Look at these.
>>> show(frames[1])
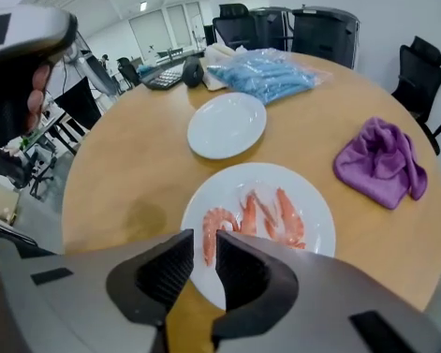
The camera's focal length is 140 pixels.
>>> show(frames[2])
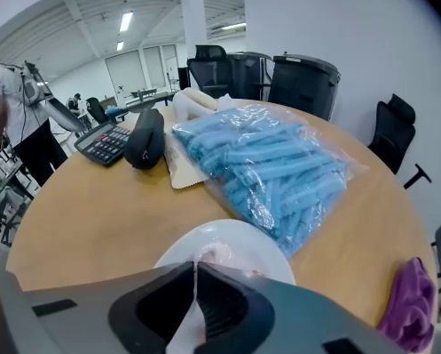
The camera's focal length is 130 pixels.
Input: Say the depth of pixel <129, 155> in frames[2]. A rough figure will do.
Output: Approximately 6 in.
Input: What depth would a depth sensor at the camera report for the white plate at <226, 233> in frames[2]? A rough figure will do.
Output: Somewhere near 4 in.
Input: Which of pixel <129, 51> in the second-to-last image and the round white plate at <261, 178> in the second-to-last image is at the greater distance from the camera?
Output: Farther: pixel <129, 51> in the second-to-last image
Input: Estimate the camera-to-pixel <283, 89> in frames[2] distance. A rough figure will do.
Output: About 45 in.
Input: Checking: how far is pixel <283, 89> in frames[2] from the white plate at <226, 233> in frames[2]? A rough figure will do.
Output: Just about 58 in.
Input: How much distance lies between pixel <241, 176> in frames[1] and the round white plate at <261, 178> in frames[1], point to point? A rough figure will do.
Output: Close to 1 in.
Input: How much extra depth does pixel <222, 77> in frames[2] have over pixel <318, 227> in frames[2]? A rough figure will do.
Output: Close to 47 in.
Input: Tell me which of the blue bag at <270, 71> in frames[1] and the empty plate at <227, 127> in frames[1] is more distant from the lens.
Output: The blue bag lies farther out.
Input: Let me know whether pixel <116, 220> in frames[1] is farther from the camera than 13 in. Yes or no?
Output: No.
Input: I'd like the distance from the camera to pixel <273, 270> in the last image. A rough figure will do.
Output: Somewhere near 4 in.
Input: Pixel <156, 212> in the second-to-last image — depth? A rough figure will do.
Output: 6 in from the camera.
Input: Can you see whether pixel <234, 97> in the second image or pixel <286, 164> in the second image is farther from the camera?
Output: Pixel <234, 97> in the second image, by depth.
